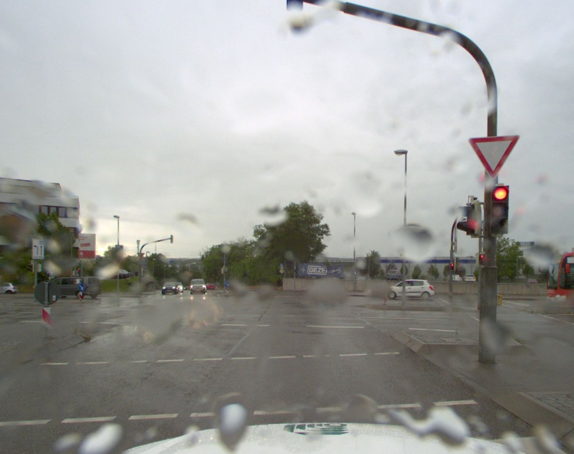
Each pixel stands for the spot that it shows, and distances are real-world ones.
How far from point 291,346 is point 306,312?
8589 millimetres

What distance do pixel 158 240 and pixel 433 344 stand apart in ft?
131

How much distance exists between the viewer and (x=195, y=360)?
7.12 meters

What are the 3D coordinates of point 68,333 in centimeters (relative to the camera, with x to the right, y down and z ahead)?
(-548, 267, 993)

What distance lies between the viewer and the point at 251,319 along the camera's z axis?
582 inches

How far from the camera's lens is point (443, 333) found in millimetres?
9077

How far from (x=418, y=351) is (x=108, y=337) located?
7.81 m

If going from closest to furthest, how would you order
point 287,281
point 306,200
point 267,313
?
point 267,313 < point 287,281 < point 306,200

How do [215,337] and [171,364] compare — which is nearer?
[171,364]

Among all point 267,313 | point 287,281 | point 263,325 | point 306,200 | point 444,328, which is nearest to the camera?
point 444,328

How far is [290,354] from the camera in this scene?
742cm

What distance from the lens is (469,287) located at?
32.5 metres

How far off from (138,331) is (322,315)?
6.92 meters

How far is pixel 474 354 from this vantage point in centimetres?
710

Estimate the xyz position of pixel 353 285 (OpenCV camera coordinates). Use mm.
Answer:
(6918, 6013, 39558)

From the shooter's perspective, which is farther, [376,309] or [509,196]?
[376,309]

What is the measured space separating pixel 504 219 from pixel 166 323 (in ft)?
37.3

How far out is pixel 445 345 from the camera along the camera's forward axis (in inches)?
300

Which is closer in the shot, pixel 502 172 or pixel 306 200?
pixel 502 172

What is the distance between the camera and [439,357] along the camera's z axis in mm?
6854

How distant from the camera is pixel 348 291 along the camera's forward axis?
3734 cm

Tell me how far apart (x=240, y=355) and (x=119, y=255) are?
121ft

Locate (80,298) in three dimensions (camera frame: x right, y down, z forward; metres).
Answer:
(-5.16, 1.81, 10.01)
